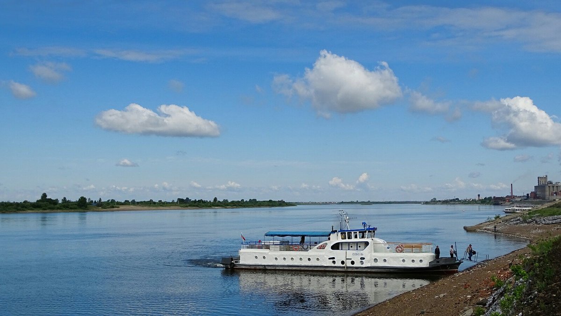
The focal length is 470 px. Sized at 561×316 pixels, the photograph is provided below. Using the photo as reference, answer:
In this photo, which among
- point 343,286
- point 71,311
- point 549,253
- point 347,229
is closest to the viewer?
point 549,253

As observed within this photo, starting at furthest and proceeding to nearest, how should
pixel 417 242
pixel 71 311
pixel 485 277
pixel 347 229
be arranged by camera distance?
pixel 417 242 > pixel 347 229 > pixel 71 311 > pixel 485 277

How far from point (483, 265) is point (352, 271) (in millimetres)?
12399

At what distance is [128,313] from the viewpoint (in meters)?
32.8

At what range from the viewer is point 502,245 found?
6575 cm

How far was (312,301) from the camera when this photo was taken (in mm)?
35219

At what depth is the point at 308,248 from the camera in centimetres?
4953

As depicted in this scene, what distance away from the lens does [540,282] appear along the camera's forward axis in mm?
14945

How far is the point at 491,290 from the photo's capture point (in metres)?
22.2

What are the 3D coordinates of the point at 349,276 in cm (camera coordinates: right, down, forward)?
(656, 1131, 4494)

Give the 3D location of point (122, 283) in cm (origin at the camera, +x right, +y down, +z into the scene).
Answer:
(-1470, 1166, 4391)

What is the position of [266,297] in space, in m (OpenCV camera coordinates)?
(-1.09, 11.00, 37.25)

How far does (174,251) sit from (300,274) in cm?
2621

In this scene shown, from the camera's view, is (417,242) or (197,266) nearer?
(197,266)

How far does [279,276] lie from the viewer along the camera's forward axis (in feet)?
153

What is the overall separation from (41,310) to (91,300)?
148 inches

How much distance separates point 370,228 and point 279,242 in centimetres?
1039

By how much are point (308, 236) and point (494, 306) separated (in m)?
33.3

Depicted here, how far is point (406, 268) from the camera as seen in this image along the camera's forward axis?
4466cm

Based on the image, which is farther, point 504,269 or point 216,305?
point 216,305

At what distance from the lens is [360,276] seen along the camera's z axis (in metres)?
45.2

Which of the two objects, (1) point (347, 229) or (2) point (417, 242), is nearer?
(1) point (347, 229)

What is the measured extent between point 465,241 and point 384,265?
3429cm
